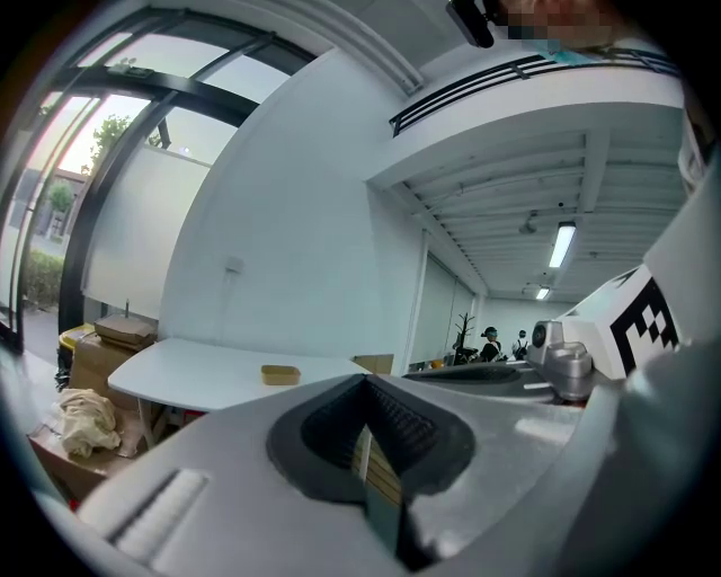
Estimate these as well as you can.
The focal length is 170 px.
> What distance separates the surface at 270,329 from the camera?
[a] 1.03 m [b] 2.28 m [c] 1.53 m
a
> Next, the distance between the surface at 305,188 and the surface at 491,242.
[a] 4.20 m [b] 2.77 m [c] 1.83 m
b
> Could you figure out which of the surface at 491,242 and the surface at 390,328 is farther away?
[a] the surface at 491,242 [b] the surface at 390,328
a
> How distant is the surface at 414,150 from the surface at 377,370?
[a] 3.14 m [b] 2.03 m [c] 4.84 m
b
> Calculate the distance from the surface at 452,216 to the surface at 270,329.
[a] 9.08 m [b] 4.70 m [c] 2.44 m [d] 1.26 m
c
> is the surface at 452,216 more distant from the lens than the surface at 305,188
[a] Yes [b] No
a
